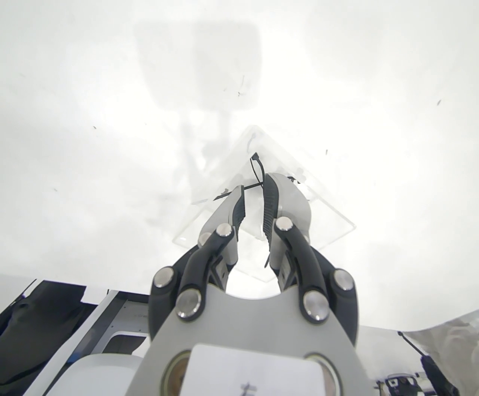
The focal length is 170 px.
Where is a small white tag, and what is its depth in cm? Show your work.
Pixel: (217, 370)
Opposite edges: (186, 369), (321, 369)
Size in the image = 321 - 186 = 135 px
Physical size ≈ 3.4 cm
Depth = focal length * physical size / size in the image = 170 * 3.4 / 135 = 4.3 cm
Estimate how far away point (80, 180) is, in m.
0.135
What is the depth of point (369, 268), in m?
0.220
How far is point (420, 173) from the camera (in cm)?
14.3
